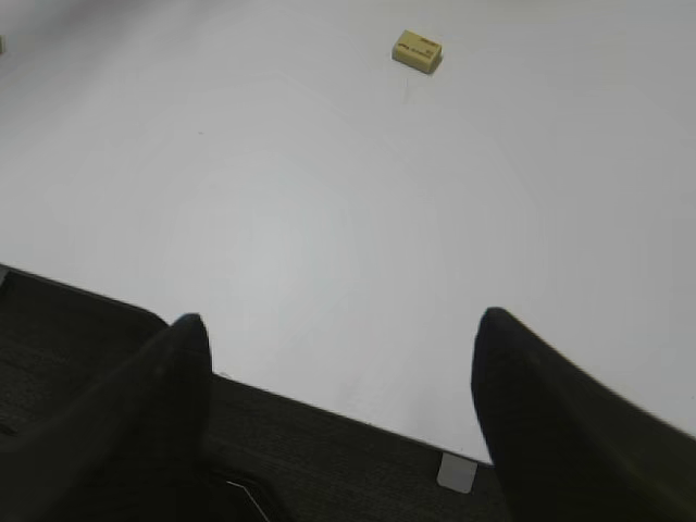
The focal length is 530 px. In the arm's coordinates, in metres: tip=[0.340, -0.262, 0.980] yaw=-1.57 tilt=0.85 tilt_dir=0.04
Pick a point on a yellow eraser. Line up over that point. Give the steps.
Yellow eraser: pixel (414, 49)
Where the gripper would land: (357, 428)
Gap right in the picture ≈ 0.049 m
Gap up in the picture ≈ 0.263 m
Picture right, in the arm's axes = (cos(yaw), sin(yaw)) = (cos(-1.57), sin(-1.57)) = (0.001, -1.000)
Picture up, in the arm's axes = (-sin(yaw), cos(yaw)) = (1.000, 0.001)
Move = gap right × picture right + gap up × picture up = 0.049 × (0.001, -1.000) + 0.263 × (1.000, 0.001) = (0.263, -0.049) m
New position = tip + move = (0.340, -0.262) + (0.263, -0.049) = (0.603, -0.311) m
Distance to move = √(0.263² + (-0.049)²) = 0.268 m
Lined up before moving (within 0.02 m)? 0.268 ≥ 0.02, so no
